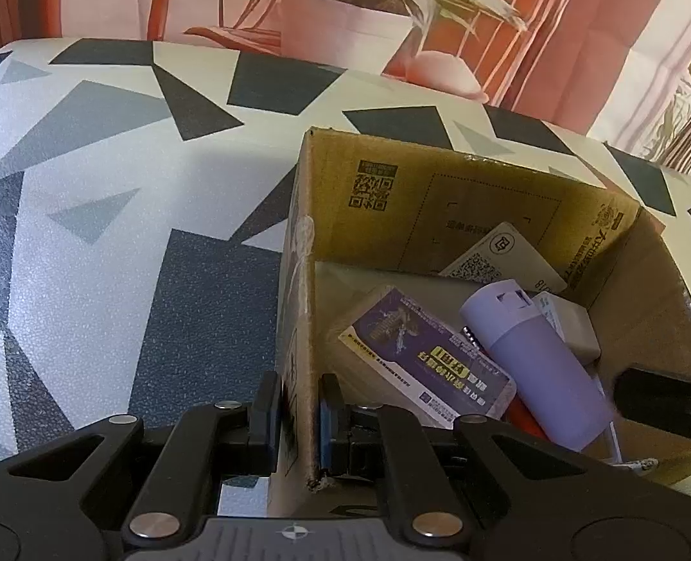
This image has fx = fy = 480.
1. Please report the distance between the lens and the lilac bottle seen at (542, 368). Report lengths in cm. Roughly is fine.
~20 cm
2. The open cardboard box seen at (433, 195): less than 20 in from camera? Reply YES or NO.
YES
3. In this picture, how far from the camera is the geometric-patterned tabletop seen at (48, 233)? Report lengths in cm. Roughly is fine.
~26 cm
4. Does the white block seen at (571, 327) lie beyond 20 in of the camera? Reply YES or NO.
NO
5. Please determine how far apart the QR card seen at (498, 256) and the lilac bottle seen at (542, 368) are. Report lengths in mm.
~83 mm
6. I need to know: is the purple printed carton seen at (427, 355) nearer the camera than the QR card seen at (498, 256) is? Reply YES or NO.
YES
